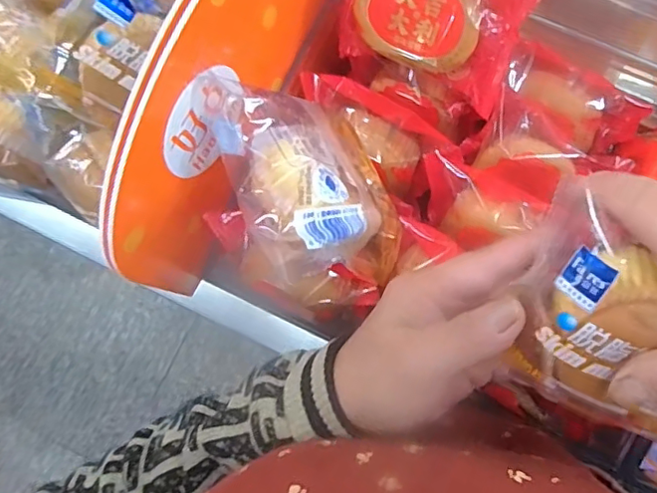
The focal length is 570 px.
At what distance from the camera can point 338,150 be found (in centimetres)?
31.5

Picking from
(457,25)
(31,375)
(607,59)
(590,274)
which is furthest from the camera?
(31,375)

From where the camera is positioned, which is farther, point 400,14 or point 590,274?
point 400,14

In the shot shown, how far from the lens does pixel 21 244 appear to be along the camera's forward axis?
148.4 cm

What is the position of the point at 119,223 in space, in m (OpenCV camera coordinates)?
(-0.098, -0.013, 0.303)

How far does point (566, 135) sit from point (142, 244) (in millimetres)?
273

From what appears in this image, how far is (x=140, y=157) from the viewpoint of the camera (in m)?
0.291

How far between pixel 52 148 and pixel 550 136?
315 millimetres

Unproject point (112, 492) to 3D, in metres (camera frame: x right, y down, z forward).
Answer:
(-0.107, 0.126, 0.335)

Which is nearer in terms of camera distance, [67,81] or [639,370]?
[639,370]

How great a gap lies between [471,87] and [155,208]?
0.199 metres

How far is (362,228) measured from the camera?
0.945ft

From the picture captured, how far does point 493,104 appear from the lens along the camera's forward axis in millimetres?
350

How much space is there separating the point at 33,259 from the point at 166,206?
127.8cm

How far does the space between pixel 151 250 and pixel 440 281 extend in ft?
0.555

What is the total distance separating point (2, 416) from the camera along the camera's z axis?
4.641 feet

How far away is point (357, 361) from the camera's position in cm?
27.0

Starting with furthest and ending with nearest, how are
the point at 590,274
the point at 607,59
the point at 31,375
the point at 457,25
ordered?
the point at 31,375
the point at 607,59
the point at 457,25
the point at 590,274

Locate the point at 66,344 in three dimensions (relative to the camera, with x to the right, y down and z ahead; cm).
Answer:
(-55.7, 20.6, 141.5)

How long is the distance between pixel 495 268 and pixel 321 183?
9.4 cm

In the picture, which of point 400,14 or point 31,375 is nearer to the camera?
point 400,14

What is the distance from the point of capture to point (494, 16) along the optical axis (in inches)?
12.68

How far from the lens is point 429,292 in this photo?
26.3 centimetres
